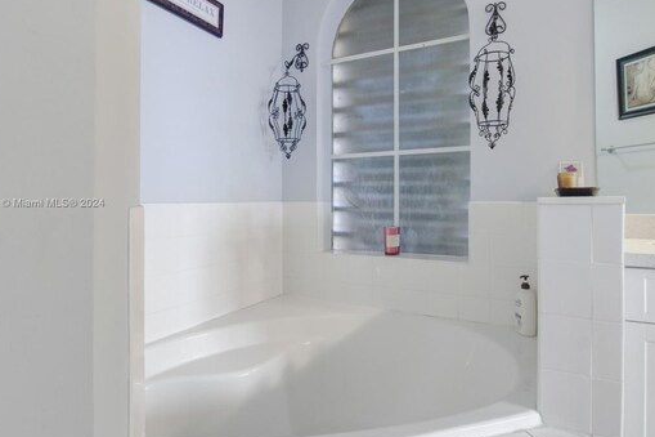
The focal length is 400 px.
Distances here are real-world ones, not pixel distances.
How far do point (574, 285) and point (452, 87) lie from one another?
128 centimetres

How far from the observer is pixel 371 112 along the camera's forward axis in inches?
87.9

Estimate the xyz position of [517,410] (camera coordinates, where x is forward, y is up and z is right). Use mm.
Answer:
(1073, -512, 511)

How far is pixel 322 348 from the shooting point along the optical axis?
1.84 m

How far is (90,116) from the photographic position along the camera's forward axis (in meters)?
0.32

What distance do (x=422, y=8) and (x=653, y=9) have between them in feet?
3.32

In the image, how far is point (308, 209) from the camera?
7.42 ft

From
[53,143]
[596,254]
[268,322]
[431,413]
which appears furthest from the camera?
[268,322]

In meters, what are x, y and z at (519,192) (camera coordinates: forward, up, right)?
(1.72, 0.11, 0.84)

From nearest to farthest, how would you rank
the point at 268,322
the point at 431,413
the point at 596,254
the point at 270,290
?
the point at 596,254 → the point at 431,413 → the point at 268,322 → the point at 270,290

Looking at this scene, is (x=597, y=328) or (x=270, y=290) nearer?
(x=597, y=328)

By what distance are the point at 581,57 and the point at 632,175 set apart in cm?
53

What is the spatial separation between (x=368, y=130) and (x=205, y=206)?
99 centimetres

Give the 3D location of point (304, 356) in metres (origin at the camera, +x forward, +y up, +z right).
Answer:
(1.80, -0.60, -0.10)

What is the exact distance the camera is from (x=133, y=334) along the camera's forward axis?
14.0 inches

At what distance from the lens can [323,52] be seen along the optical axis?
225cm

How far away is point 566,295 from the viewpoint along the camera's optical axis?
1.04 meters

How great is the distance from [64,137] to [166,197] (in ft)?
4.60

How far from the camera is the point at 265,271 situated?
86.6 inches

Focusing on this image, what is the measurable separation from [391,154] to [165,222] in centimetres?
117

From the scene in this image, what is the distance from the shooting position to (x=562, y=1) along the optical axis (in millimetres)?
1617

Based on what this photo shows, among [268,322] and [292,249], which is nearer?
[268,322]

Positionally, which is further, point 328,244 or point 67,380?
point 328,244
